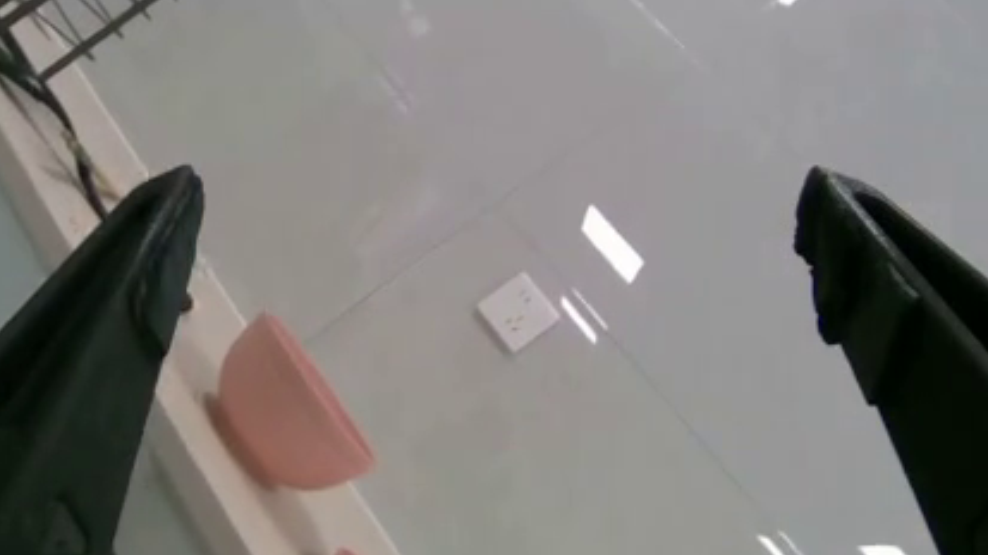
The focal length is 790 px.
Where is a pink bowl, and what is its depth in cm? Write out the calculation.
Position in the image: (281, 422)
Edge pixels: (232, 350), (328, 487)
Size in the image = √((328 − 232)² + (487 − 350)²) = 167 px
Actual size ≈ 12.2 cm
Distance from the camera = focal length × actual size / size in the image = 790 × 12.2 / 167 = 57.7 cm
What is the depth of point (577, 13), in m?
1.272
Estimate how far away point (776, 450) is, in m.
1.017
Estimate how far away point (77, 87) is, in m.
1.083
